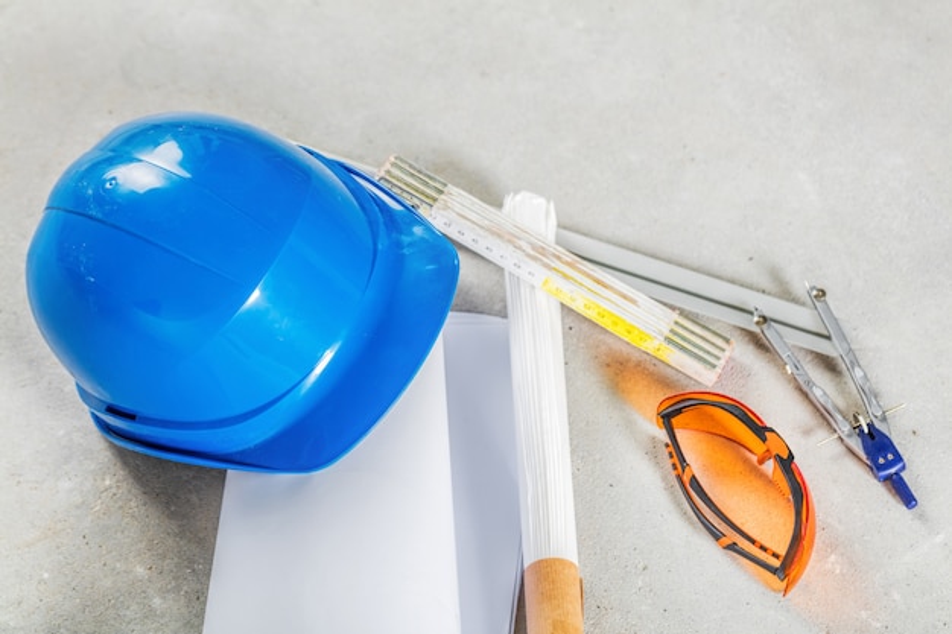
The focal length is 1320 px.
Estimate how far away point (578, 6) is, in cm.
115.7
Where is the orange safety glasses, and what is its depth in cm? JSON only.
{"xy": [741, 484], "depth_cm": 94.7}
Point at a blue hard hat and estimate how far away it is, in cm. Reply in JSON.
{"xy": [233, 294], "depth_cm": 76.4}
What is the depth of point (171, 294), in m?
0.758
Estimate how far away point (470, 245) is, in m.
0.994
